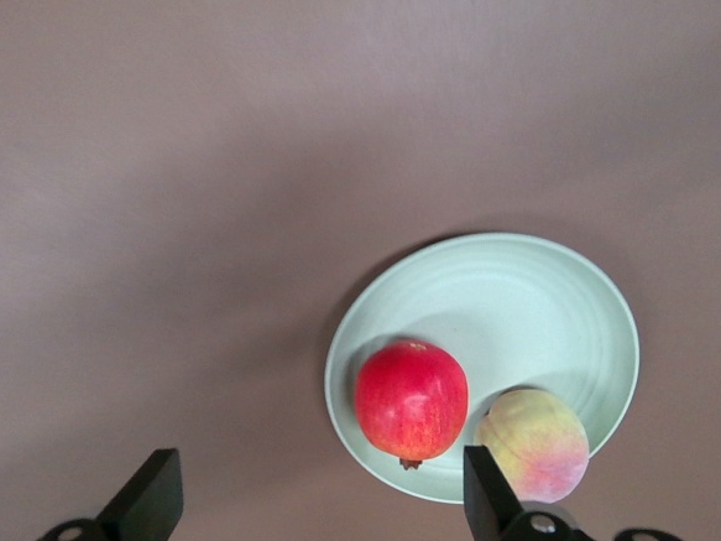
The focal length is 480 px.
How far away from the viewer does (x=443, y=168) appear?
310 mm

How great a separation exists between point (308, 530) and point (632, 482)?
0.919ft

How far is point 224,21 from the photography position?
0.921 feet

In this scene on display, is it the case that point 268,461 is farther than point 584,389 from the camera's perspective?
Yes

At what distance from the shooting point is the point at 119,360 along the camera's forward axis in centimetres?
35.7

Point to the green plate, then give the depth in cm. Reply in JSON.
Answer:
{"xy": [511, 297], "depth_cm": 33.4}

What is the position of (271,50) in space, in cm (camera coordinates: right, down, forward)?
(-5.3, -13.1, 28.6)

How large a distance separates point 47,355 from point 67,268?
0.077 metres

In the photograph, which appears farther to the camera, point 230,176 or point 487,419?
point 487,419

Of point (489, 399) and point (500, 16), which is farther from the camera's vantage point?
point (489, 399)

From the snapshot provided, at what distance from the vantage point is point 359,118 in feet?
0.982

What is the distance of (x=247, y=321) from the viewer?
1.136 ft

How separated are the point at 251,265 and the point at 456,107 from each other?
0.170 meters

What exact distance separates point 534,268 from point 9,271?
36.6 cm

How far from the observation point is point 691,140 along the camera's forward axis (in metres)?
0.305

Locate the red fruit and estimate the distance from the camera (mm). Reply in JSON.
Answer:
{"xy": [411, 399], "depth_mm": 289}

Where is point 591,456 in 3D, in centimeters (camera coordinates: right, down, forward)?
(17.3, 13.9, 35.4)

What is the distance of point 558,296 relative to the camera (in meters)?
0.331

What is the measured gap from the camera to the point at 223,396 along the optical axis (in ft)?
1.208
